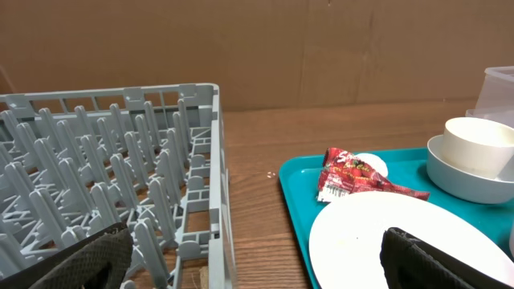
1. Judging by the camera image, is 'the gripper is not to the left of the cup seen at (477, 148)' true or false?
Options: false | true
false
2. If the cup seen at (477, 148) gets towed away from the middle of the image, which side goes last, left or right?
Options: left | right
left
